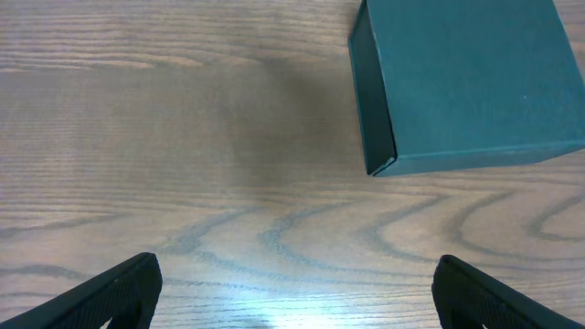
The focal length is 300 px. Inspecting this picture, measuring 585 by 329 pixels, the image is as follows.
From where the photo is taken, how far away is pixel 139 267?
87 mm

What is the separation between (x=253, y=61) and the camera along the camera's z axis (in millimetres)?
372

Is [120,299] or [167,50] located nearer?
[120,299]

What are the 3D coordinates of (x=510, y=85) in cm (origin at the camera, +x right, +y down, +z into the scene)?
(20.7, -7.6, 28.2)

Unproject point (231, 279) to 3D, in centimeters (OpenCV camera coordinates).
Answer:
(-6.7, 12.1, 31.4)

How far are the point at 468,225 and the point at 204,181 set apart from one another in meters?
0.30

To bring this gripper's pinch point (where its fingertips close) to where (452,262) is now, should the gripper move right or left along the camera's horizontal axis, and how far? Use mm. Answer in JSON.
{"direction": "right", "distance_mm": 46}

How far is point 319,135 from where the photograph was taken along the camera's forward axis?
35.4 centimetres

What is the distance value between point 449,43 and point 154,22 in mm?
351

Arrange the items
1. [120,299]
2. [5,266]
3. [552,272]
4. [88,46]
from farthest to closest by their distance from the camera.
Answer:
1. [88,46]
2. [552,272]
3. [5,266]
4. [120,299]

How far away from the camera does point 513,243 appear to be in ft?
1.10

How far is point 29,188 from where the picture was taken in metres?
0.33

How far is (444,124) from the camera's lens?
26.9 cm

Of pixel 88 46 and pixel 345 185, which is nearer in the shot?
pixel 345 185

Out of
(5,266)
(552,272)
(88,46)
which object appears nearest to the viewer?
(5,266)

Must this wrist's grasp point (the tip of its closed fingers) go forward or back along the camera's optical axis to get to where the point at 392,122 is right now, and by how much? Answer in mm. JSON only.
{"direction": "forward", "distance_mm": 173}

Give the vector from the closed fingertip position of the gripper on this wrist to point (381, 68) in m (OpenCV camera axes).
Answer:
(0.083, -0.125, 0.185)

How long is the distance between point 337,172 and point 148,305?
0.27m

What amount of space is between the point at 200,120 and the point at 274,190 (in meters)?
0.12

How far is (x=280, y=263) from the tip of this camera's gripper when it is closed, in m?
0.24

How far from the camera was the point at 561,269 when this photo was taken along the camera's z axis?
1.084 ft

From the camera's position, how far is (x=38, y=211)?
1.050ft

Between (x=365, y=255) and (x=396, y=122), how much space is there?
5.88 inches

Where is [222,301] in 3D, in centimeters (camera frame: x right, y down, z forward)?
(-7.5, 14.2, 30.9)

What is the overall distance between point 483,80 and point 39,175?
0.48m

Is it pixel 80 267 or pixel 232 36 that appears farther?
pixel 232 36

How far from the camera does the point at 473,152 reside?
0.873 ft
